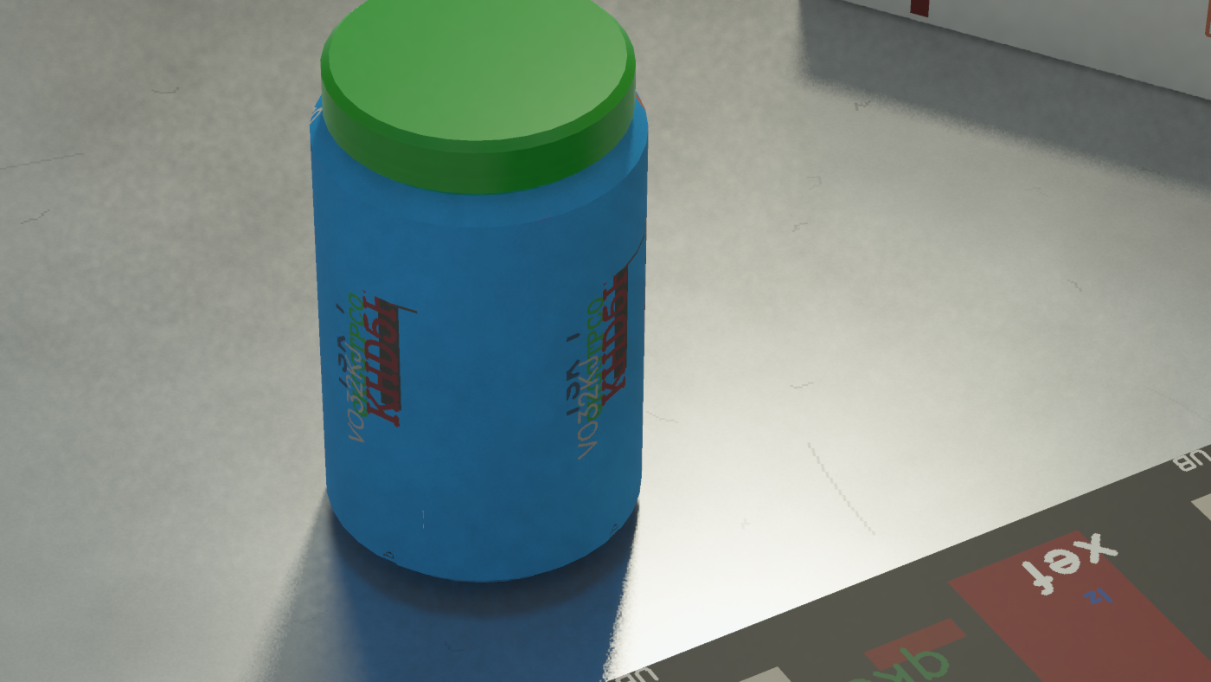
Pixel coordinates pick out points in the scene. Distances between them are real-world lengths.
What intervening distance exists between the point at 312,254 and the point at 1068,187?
8.17 inches

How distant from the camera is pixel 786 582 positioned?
0.953 metres

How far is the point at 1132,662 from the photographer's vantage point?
90.1 cm

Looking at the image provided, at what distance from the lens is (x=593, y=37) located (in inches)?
35.50

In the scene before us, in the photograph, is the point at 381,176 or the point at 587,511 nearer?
the point at 381,176

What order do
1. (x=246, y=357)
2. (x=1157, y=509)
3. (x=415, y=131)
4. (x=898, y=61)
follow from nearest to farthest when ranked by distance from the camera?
(x=415, y=131) → (x=1157, y=509) → (x=246, y=357) → (x=898, y=61)

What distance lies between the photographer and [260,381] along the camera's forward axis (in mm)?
1012

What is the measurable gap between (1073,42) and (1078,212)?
0.234 ft

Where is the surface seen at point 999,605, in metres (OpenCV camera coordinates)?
(0.091, 0.061, 0.915)

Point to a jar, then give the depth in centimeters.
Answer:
(481, 281), 88.8 centimeters

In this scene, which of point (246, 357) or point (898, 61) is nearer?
point (246, 357)

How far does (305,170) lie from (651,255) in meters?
0.102

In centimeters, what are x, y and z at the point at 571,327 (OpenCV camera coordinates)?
(-0.8, -0.3, 90.4)

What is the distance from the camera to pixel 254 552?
0.960 m

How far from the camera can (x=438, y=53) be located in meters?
0.896

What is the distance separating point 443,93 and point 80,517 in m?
0.160

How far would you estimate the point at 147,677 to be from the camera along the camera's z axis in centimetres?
92.5

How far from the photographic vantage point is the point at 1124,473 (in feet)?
3.234
